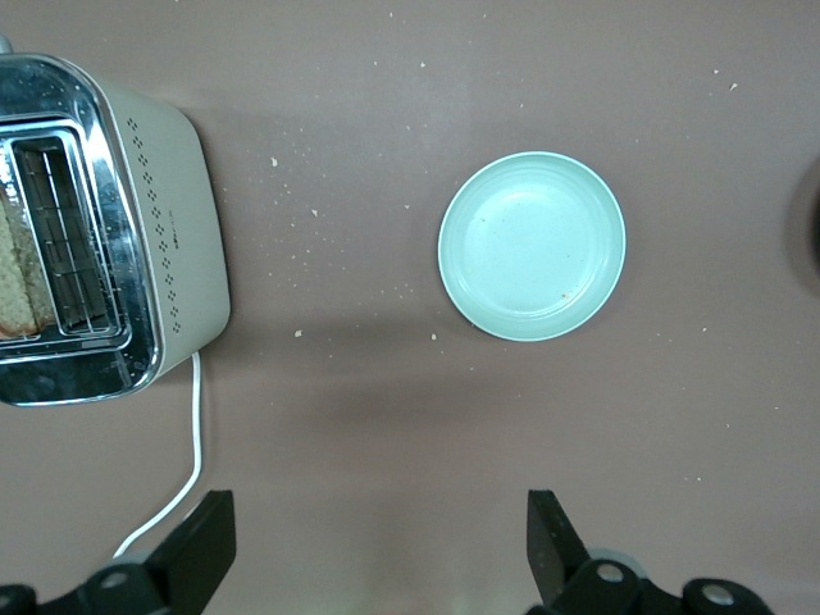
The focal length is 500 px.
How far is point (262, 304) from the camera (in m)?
0.546
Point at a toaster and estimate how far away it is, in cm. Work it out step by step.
Location: (115, 278)
Edge pixels: (114, 85), (114, 396)
Size in pixels = 396 - 85 = 311 px
Actual size ≈ 23.1 cm
Distance = focal length · actual size / size in pixels = 500 · 23.1 / 311 = 37.1 cm
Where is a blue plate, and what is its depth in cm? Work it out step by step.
Location: (533, 233)
Edge pixels: (532, 153), (532, 340)
Size in pixels = 340 - 153 = 187 px
Actual size ≈ 19.7 cm
Distance = focal length · actual size / size in pixels = 500 · 19.7 / 187 = 52.7 cm
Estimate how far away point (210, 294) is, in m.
0.479
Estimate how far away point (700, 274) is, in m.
0.552
